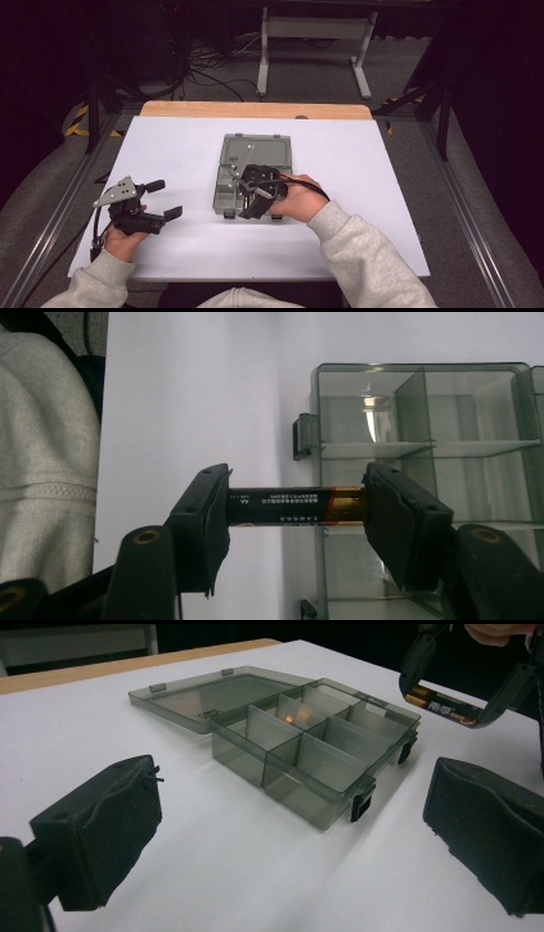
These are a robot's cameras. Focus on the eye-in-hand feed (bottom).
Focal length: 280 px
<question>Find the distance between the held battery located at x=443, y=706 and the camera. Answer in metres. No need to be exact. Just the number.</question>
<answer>0.19</answer>
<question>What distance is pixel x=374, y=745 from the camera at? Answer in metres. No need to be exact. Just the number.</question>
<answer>0.26</answer>
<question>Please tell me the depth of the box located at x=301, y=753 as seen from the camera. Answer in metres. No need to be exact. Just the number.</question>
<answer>0.25</answer>
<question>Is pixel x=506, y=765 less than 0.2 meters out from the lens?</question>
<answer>No</answer>
